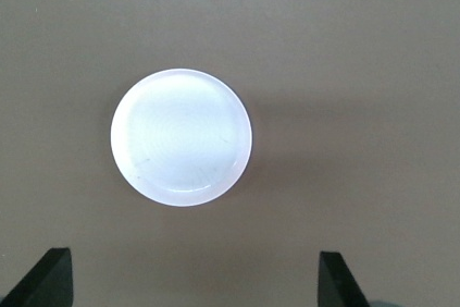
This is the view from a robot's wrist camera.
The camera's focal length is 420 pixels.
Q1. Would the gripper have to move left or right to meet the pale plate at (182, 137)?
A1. left

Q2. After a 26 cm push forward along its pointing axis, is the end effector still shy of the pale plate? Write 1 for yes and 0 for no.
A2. 1

